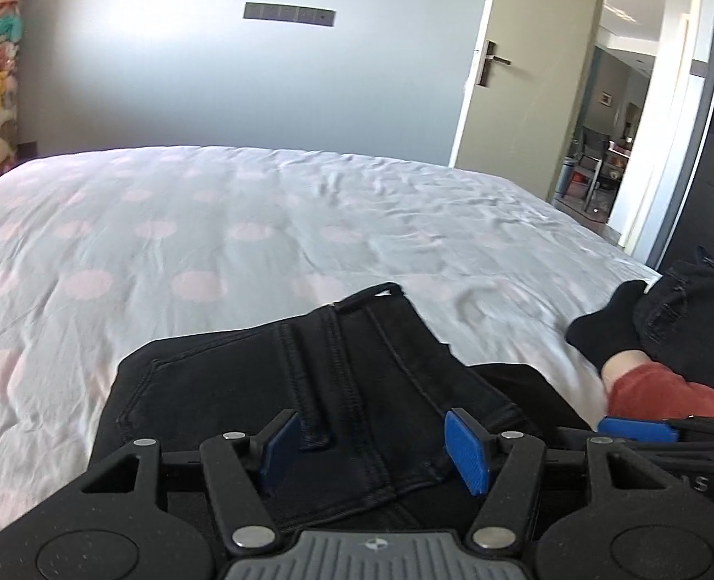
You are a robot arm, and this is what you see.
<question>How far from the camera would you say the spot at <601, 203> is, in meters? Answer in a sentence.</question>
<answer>Its depth is about 3.728m.</answer>
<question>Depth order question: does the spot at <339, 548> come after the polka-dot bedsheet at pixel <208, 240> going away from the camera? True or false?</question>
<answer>False.</answer>
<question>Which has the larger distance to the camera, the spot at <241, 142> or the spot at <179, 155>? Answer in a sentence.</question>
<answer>The spot at <241, 142> is further away.</answer>
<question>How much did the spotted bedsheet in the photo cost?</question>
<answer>Can't tell from the photo</answer>
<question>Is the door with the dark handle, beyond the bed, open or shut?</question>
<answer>Open</answer>
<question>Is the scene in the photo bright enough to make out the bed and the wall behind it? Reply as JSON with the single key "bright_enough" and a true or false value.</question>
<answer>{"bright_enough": true}</answer>
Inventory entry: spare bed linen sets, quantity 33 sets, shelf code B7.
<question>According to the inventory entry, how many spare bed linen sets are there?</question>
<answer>The entry lists 33 sets of spare bed linen.</answer>
